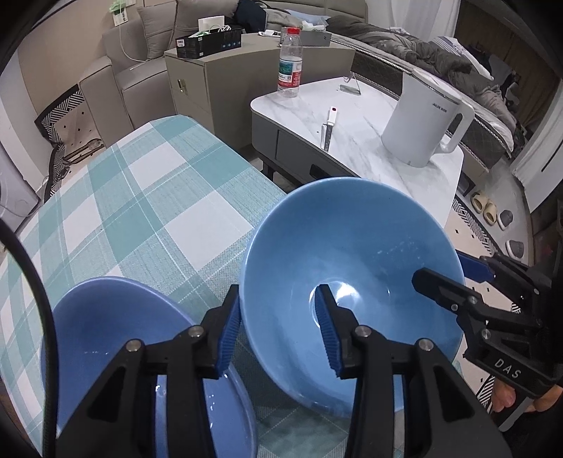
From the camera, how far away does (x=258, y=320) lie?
114mm

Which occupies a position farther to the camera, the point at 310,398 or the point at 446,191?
the point at 446,191

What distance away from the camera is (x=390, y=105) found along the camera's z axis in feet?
2.079

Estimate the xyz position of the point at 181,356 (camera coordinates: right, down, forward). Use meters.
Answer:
(-0.034, 0.042, 0.061)

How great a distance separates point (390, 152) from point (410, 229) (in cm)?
40.0

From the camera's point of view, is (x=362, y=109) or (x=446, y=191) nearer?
(x=446, y=191)

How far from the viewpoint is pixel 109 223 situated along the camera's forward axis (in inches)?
8.59

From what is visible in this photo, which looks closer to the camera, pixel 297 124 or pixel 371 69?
pixel 297 124

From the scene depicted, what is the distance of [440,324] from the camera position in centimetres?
12.6

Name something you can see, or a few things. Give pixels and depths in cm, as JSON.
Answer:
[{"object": "tilted light-blue ceramic bowl", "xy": [352, 282], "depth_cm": 19.2}]

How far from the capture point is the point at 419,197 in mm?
399

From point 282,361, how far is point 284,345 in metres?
0.017

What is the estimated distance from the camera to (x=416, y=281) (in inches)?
5.07

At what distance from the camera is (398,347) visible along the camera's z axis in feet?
0.223

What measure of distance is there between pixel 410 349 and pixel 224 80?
26.72 inches

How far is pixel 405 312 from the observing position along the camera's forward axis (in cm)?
16.2

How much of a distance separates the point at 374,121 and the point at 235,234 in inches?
22.26

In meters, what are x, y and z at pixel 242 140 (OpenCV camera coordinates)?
(-0.138, -0.346, 0.733)
